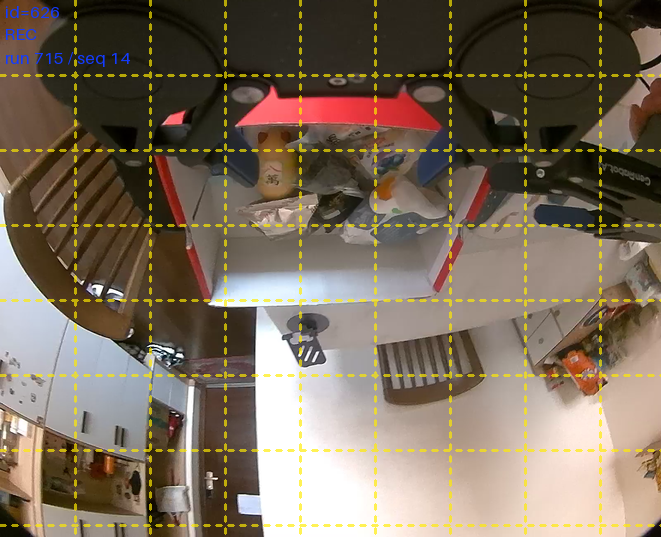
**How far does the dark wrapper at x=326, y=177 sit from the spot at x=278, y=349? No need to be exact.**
125 centimeters

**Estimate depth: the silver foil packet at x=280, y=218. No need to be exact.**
32 centimeters

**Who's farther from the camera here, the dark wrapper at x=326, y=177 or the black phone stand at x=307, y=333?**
The black phone stand

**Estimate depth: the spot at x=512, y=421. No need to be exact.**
104 centimeters

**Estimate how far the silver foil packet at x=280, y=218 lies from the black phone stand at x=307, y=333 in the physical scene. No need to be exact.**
28 centimeters

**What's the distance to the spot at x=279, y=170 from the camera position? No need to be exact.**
28 centimeters

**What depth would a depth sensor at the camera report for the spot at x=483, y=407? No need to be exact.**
111 centimeters

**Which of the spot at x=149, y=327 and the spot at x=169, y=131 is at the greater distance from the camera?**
The spot at x=149, y=327

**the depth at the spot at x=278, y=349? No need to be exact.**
139 centimeters

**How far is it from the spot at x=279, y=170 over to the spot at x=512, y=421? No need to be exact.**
138 centimeters

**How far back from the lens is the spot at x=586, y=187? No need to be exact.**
12 centimeters

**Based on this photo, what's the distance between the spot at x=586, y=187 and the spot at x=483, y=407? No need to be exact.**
132 centimeters

